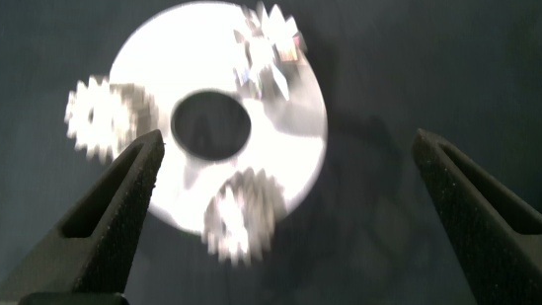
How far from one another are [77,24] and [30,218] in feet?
0.468

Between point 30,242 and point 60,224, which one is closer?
point 60,224

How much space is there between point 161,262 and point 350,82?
0.175 meters

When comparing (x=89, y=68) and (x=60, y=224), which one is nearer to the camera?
(x=60, y=224)

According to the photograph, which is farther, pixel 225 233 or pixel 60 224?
pixel 225 233

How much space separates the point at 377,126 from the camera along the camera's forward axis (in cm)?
18.8

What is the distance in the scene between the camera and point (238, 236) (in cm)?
18.4

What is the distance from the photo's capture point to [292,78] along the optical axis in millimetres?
176

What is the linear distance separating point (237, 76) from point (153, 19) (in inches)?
2.28

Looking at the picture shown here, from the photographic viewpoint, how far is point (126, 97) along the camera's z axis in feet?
0.528

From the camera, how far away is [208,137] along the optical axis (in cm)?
19.6

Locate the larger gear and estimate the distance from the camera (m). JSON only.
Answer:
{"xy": [269, 48], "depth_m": 0.171}

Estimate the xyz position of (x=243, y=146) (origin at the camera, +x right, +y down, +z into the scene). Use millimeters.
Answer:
(-17, -4, 195)

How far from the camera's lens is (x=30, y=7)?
0.607 feet

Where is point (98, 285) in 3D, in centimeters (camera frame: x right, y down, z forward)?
(-4.0, 3.1, 7.2)

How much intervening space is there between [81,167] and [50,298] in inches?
6.85

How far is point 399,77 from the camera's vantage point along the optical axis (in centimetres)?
18.1

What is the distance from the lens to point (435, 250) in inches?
8.14
